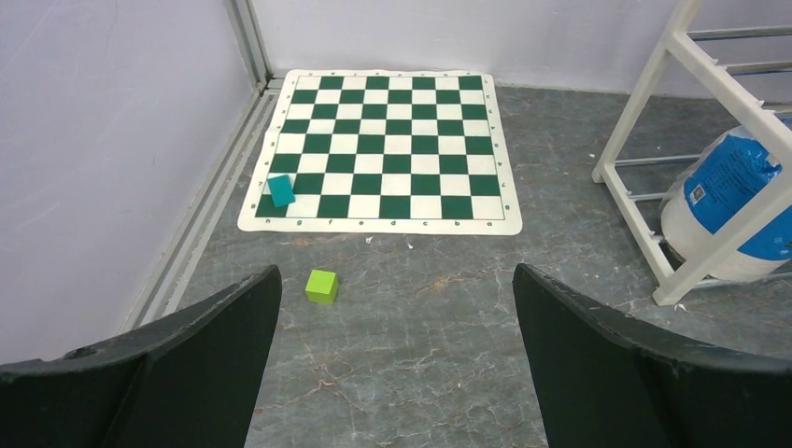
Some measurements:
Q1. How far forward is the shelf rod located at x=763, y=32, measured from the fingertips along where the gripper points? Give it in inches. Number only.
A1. 11.0

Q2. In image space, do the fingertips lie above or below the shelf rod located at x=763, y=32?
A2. below

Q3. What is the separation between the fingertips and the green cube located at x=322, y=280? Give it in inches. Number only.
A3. 10.5

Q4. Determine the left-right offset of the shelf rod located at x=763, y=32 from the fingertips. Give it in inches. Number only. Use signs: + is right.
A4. +12.8

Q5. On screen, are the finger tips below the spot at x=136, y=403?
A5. no

